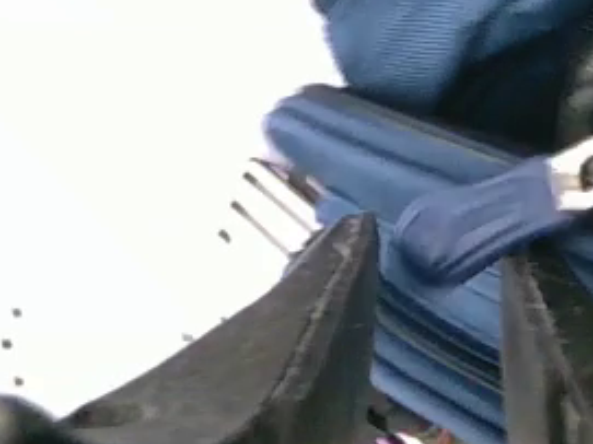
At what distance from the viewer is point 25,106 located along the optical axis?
0.779 metres

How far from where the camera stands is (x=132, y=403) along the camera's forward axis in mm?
81

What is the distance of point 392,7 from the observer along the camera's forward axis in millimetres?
166

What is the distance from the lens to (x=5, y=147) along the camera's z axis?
2.579 feet

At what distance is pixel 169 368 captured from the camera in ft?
0.301

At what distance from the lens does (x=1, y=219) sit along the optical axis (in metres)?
0.809

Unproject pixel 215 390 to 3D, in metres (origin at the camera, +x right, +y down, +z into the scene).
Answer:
(-0.006, 0.014, 0.083)

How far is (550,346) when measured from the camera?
9.1cm

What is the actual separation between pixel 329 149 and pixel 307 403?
78 mm

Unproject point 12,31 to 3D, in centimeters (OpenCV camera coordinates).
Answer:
(-21.3, -14.7, 75.4)

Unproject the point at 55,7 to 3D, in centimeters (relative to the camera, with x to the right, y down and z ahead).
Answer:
(-18.3, -16.7, 75.7)

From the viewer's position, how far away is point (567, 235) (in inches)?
4.80

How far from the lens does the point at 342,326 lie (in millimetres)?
110
